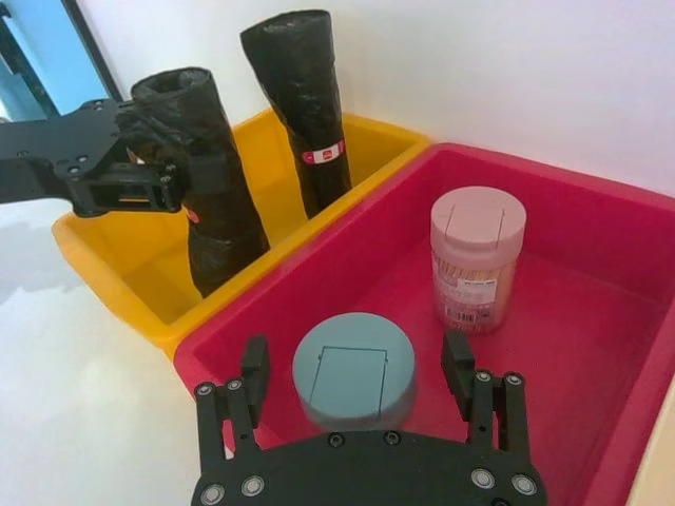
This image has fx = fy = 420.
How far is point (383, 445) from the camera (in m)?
0.109
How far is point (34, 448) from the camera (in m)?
0.257
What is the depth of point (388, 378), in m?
0.158
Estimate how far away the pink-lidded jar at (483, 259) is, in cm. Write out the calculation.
Actual span: about 4.5 cm
Edges: (431, 252), (516, 265)
Apparent span = sqrt((516 - 431)^2 + (265 - 252)^2) = 86 px
Depth = focal length * actual span / apparent span = 420 * 4.5 / 86 = 22.0 cm
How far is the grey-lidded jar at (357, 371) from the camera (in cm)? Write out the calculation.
Actual span: about 4.9 cm
Edges: (292, 371), (415, 371)
Apparent span = 415 - 292 = 123 px
Depth = focal length * actual span / apparent span = 420 * 4.9 / 123 = 16.7 cm
